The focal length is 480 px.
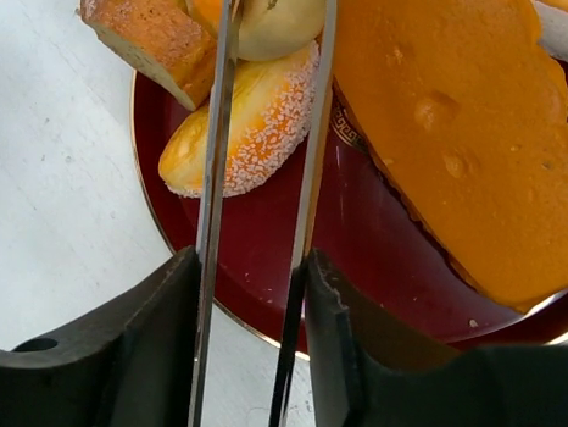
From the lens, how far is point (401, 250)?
0.27 meters

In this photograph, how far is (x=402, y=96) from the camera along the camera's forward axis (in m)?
0.22

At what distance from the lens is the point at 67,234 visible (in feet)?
1.08

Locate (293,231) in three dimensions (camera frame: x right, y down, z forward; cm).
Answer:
(0.5, 1.0, 28.3)

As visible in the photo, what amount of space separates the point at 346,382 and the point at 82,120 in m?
0.32

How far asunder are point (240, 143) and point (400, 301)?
124 millimetres

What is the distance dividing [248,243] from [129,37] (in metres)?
0.14

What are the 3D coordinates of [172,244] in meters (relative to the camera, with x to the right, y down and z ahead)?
(-0.065, 0.018, 0.278)

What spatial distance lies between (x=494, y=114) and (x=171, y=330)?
0.17m

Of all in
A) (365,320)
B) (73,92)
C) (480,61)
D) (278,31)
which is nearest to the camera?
(365,320)

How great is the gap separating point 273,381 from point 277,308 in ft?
0.15

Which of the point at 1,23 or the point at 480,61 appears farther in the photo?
the point at 1,23

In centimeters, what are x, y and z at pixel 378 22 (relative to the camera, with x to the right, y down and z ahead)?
(4.3, -8.8, 21.9)

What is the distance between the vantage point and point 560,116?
202 mm

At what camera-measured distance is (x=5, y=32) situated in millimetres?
350

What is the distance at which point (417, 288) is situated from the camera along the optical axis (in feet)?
0.87

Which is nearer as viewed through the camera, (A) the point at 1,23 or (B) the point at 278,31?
(B) the point at 278,31

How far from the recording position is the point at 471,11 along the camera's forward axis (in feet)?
0.68

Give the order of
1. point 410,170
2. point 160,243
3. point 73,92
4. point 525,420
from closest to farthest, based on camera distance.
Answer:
1. point 525,420
2. point 410,170
3. point 160,243
4. point 73,92

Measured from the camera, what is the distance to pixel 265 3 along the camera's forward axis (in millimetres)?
173

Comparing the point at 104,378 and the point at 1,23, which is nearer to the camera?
the point at 104,378

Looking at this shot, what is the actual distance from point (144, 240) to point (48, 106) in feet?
0.41

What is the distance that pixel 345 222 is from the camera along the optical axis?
27.6 cm
